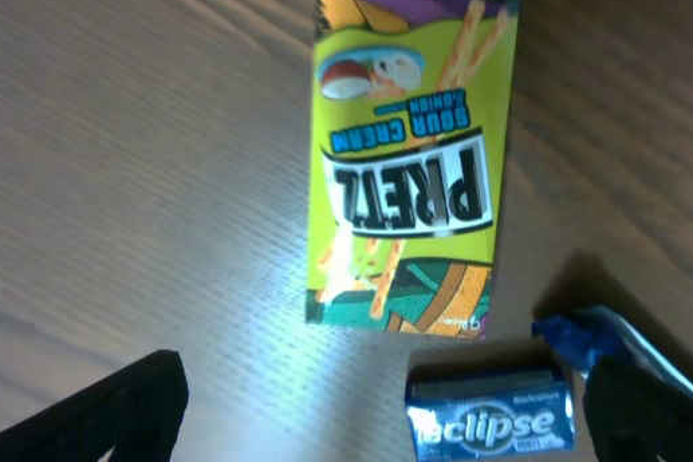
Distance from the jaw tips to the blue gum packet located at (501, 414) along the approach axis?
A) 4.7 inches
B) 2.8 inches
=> B) 2.8 inches
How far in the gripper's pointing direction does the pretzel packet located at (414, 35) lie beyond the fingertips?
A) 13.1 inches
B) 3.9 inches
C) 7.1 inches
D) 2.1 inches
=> B) 3.9 inches
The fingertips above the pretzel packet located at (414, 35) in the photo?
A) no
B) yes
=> A) no
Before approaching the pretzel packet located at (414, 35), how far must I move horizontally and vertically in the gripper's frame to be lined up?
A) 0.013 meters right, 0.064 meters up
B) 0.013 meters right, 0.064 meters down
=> A) 0.013 meters right, 0.064 meters up
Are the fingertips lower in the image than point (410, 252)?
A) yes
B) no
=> A) yes
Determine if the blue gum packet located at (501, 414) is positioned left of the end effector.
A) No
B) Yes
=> A) No
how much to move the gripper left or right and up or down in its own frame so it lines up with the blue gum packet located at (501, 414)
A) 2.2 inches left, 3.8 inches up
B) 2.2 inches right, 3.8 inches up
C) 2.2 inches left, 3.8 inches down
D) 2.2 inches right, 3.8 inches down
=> D) 2.2 inches right, 3.8 inches down
